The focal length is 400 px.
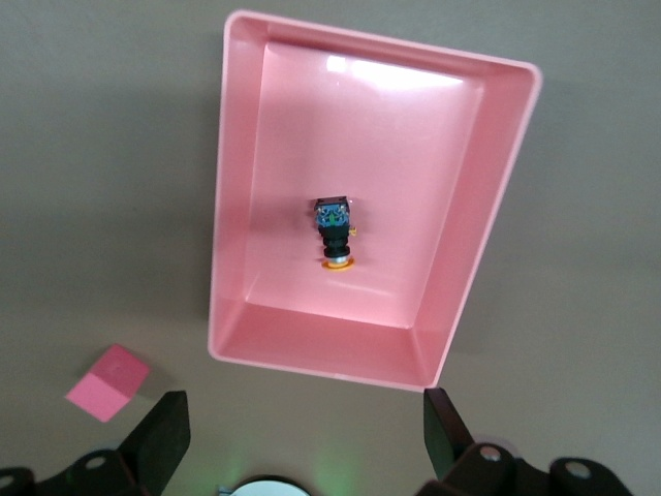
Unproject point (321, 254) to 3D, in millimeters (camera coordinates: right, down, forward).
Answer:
(-13, 6, 471)

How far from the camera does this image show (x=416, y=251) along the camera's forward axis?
465 mm

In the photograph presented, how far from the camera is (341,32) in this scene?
0.298 metres

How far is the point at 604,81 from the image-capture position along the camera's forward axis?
0.385 m

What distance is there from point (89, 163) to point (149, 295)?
0.557ft

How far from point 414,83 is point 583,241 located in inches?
10.35

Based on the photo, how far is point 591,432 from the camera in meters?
0.566

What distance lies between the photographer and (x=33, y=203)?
1.506ft

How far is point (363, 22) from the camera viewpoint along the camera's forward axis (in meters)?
0.374

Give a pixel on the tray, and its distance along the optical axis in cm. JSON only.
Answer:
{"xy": [235, 206], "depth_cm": 40.0}

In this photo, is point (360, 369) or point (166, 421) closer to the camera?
point (166, 421)

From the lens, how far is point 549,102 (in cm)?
39.5

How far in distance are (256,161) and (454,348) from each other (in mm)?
340

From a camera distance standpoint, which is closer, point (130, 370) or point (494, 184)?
point (494, 184)

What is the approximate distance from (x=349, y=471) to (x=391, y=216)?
16.63 inches

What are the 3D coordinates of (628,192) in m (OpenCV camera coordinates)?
(0.320, -0.062, 0.428)

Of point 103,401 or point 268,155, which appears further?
point 103,401

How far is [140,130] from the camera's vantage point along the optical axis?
0.422 meters
